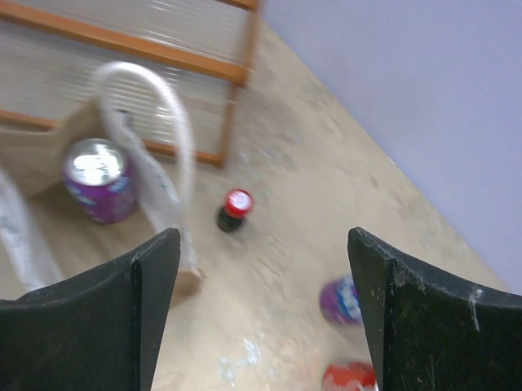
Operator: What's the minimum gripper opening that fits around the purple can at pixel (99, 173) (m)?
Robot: 0.069 meters
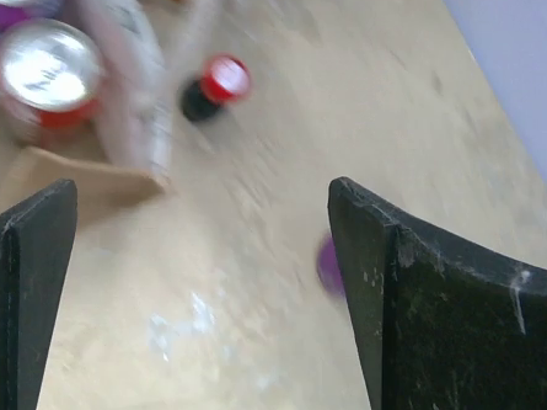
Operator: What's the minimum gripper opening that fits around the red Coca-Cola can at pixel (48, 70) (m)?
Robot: 0.066 meters
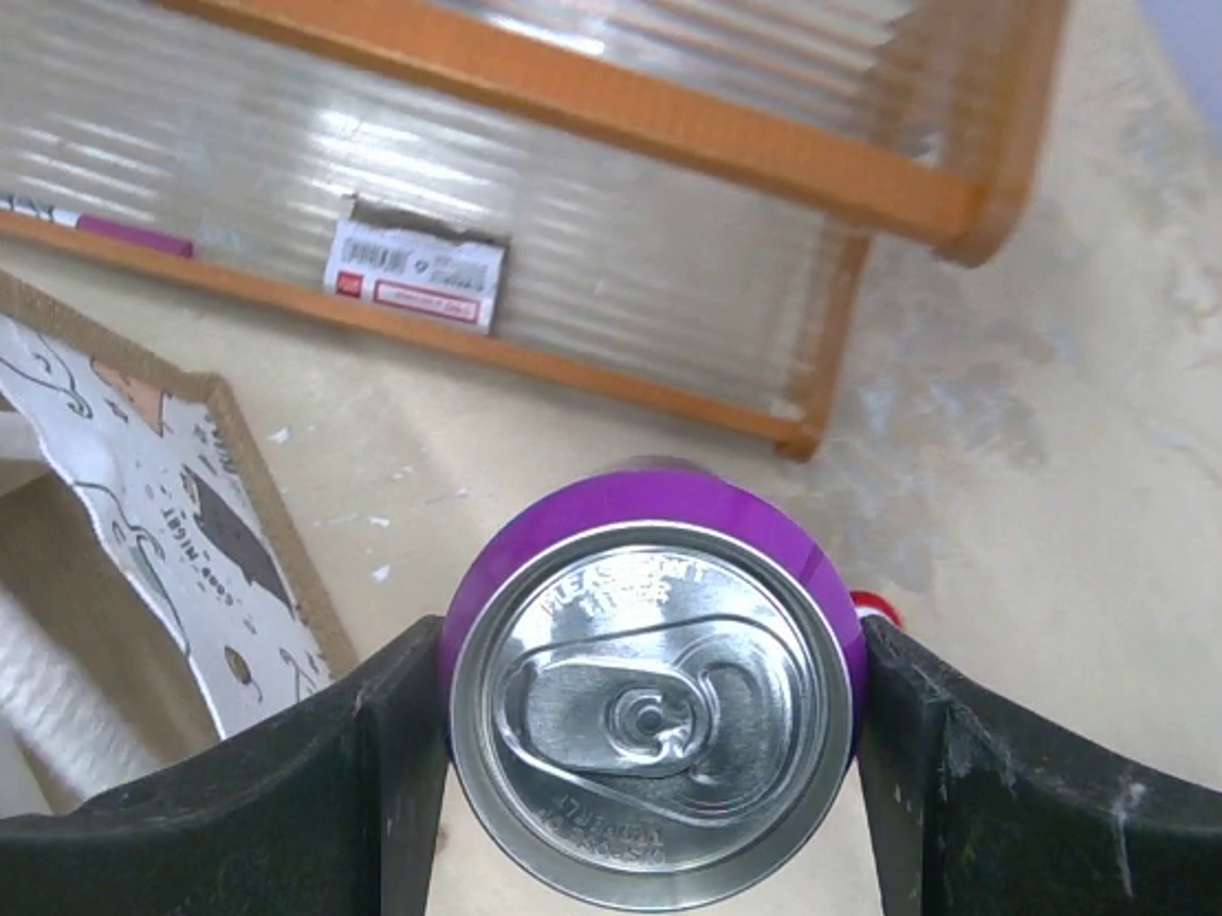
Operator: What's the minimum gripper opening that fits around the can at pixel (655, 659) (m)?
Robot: 0.061 meters
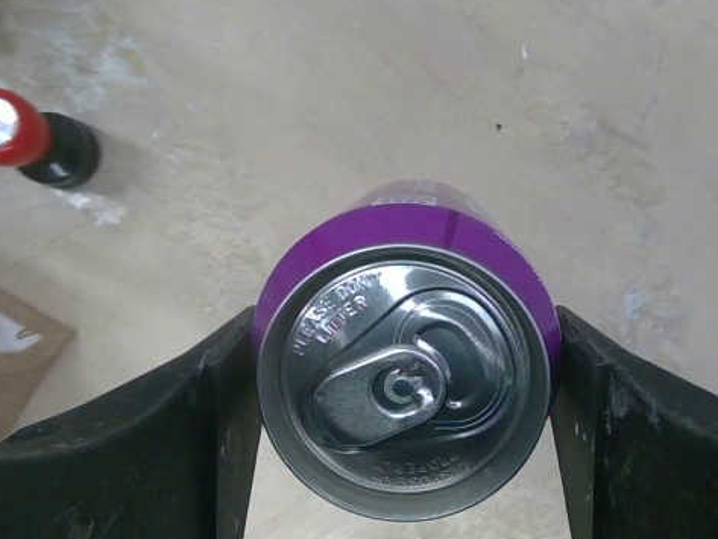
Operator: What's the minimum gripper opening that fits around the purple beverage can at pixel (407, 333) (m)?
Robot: 0.060 meters
